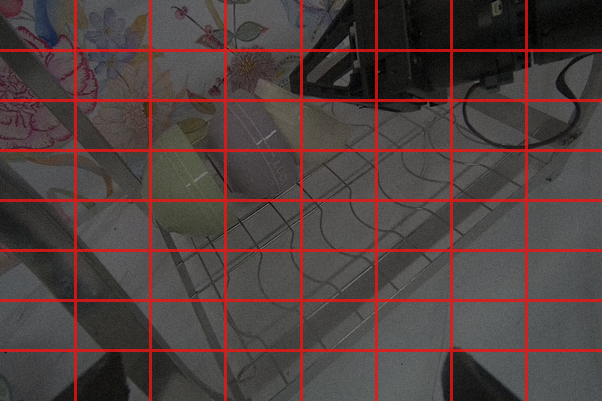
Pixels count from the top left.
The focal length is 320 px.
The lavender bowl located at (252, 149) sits 30.3 centimeters from the camera.
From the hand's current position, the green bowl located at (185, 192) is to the left.
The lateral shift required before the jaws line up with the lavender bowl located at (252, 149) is 2.7 centimeters to the left.
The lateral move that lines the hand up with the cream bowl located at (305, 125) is 2.5 centimeters to the right.
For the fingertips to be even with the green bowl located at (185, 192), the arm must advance 19.5 centimeters.
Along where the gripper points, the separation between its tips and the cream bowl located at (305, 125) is 25.9 centimeters.
